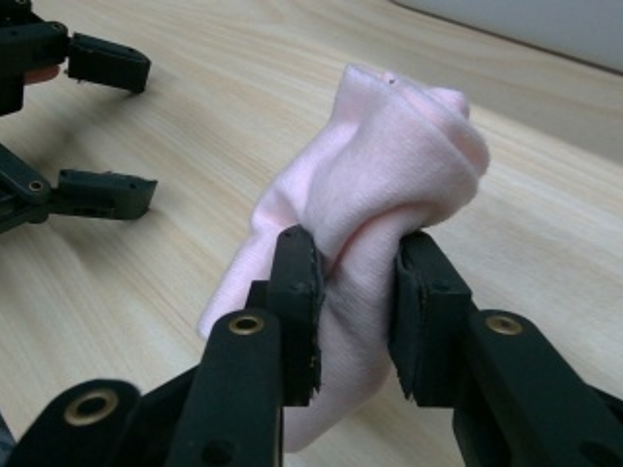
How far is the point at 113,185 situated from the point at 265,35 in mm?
129

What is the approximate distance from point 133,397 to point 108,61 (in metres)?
0.231

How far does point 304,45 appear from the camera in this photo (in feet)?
0.775

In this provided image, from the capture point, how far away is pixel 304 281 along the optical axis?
0.242 feet

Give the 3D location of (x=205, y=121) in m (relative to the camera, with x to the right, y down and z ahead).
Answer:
(-0.057, -0.060, 0.228)

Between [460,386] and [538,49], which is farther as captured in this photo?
[538,49]

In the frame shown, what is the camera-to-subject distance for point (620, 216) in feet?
0.495

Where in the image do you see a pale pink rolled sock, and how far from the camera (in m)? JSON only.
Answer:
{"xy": [370, 195], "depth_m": 0.081}

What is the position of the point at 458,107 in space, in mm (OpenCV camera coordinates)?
(30, -25, 85)

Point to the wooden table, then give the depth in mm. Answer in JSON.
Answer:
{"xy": [585, 253], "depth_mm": 148}

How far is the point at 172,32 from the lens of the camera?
276mm

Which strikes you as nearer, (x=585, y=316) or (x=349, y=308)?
(x=349, y=308)

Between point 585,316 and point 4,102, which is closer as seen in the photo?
point 585,316

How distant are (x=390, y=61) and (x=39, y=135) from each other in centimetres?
21.4

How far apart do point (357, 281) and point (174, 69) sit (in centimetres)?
22.5

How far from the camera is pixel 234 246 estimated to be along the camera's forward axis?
0.187 m

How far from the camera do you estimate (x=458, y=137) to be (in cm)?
7.9

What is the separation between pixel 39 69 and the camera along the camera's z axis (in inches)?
8.61

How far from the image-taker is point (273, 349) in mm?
61
